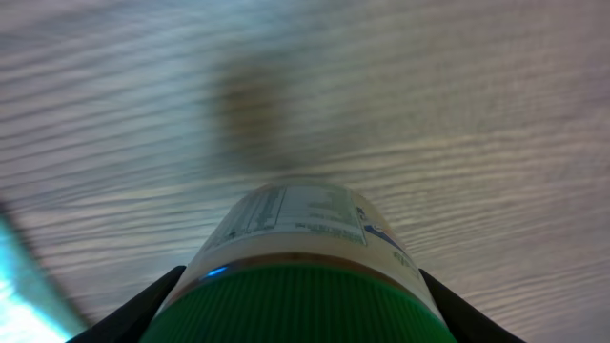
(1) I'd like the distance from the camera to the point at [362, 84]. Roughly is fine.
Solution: 21cm
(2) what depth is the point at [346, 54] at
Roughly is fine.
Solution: 20cm
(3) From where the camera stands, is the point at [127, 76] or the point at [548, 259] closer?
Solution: the point at [127, 76]
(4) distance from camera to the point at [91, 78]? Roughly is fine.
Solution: 18cm
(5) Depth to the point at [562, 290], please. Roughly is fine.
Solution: 32cm
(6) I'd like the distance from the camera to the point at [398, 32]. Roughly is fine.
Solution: 21cm
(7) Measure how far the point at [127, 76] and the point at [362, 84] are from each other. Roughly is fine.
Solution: 15cm
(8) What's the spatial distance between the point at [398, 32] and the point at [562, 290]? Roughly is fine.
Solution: 33cm
